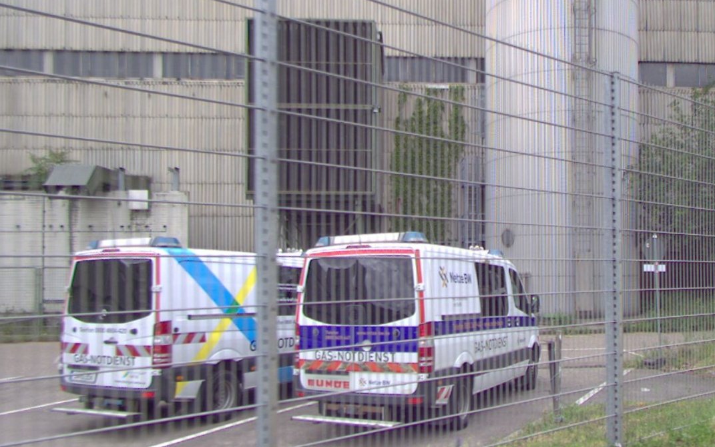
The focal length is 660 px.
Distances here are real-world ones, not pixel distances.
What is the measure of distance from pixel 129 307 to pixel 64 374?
775 centimetres

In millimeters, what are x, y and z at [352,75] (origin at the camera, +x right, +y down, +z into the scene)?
(-15, -660, 3127)

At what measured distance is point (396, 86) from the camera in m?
3.29

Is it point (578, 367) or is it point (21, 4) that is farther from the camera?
point (578, 367)

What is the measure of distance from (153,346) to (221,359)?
168cm

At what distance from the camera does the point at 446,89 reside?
3.43 m

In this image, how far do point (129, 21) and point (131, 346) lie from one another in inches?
271

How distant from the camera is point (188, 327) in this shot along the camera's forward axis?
10910mm

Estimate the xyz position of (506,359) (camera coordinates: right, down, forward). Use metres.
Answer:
(2.31, 2.03, 9.99)

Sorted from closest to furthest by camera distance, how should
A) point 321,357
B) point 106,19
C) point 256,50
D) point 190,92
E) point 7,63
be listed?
1. point 7,63
2. point 106,19
3. point 190,92
4. point 256,50
5. point 321,357

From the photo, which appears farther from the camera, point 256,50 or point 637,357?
point 637,357

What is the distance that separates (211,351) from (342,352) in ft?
6.86

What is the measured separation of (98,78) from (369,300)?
143 centimetres

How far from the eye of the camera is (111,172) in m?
28.5

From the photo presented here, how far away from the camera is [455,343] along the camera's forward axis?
8.27m

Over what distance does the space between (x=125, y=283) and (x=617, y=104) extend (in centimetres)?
331

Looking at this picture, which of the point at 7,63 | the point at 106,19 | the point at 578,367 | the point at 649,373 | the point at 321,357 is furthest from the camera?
the point at 578,367

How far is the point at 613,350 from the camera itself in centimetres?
1666

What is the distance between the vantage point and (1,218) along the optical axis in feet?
93.7

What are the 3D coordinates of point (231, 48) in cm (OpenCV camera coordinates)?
(-50, -68, 282)

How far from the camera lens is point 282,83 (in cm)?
288

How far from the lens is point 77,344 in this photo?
933cm

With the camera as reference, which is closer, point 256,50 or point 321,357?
point 256,50
